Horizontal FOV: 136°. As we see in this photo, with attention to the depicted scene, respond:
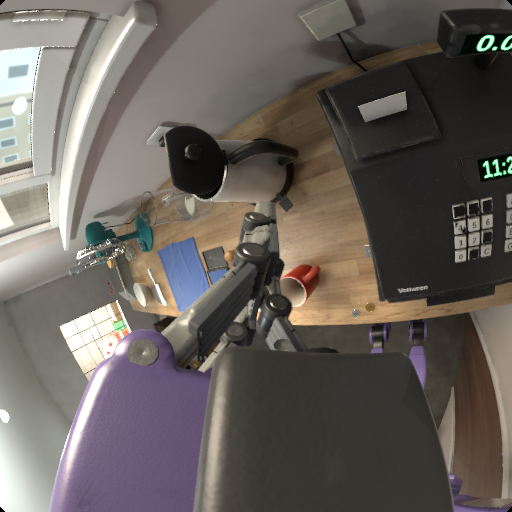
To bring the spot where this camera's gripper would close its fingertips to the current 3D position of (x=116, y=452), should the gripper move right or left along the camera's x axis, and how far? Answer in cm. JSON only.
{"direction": "left", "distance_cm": 2.5}

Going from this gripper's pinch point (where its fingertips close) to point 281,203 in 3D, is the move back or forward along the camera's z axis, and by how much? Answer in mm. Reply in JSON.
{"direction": "forward", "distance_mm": 338}

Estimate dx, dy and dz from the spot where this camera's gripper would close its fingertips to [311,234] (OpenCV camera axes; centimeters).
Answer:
(13.5, -5.4, 36.3)

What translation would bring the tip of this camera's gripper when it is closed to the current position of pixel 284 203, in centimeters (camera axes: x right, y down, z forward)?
(6.5, -12.3, 33.3)

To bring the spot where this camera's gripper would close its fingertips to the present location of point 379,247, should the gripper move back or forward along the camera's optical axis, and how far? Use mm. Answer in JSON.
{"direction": "forward", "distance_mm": 130}

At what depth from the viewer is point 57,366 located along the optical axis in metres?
2.028

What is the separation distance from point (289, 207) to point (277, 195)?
42 millimetres

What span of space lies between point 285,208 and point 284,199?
21 millimetres

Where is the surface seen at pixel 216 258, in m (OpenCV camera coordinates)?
(-0.137, 0.009, 0.739)

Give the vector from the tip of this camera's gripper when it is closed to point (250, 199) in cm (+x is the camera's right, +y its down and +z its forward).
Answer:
(-1.3, -12.3, 30.2)

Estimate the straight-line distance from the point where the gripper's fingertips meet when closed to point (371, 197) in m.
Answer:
0.197

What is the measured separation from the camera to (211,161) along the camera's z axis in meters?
0.306

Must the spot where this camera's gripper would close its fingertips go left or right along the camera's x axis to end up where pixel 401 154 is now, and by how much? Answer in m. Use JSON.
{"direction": "right", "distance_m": 0.175}

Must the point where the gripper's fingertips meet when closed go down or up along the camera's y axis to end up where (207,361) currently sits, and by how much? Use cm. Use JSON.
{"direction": "down", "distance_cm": 5.4}

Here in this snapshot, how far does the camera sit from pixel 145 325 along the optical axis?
3.458 m

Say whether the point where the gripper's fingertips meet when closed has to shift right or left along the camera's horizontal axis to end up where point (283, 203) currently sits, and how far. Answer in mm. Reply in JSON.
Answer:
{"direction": "right", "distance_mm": 62}

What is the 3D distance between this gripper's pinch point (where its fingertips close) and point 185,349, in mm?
107

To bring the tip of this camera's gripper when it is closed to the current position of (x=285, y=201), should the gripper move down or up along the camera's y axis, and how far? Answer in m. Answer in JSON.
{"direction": "up", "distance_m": 0.127}

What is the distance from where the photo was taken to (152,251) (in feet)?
3.368

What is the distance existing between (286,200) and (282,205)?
16mm
